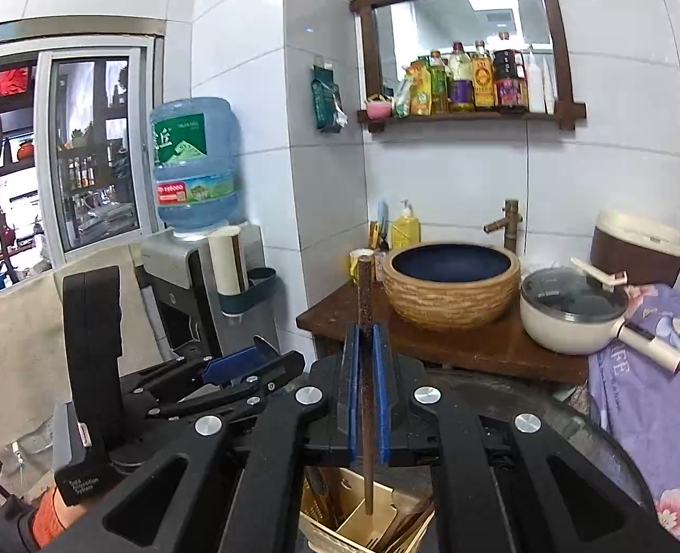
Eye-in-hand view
What distance separates pixel [109, 403] from the camera (centimeters)? Round it. Write numbers in words.

eleven centimetres

Is pixel [186, 190] nearer to the point the photo was taken from than pixel [247, 199]?

yes

What's farther from the viewpoint: pixel [204, 387] or pixel [307, 174]?

pixel [307, 174]

Could you estimate how far pixel [415, 313] is from the camera (centimeters)? Round it. Write numbers in words.

seventy-nine centimetres

What depth would a depth sensor at the camera report for pixel [222, 285] (centimeters)? Round it. Write numbers in words.

eighty-five centimetres

How far would I have to move to get from pixel [222, 285] to pixel [247, 199] in a straight line (centimeters)? Round it. Write numbers in words.

thirty-one centimetres

What is the Euclidean distance between pixel [109, 403] and pixel [186, 190] (centimeters)? Round it. Write numbers in words.

eighty-three centimetres

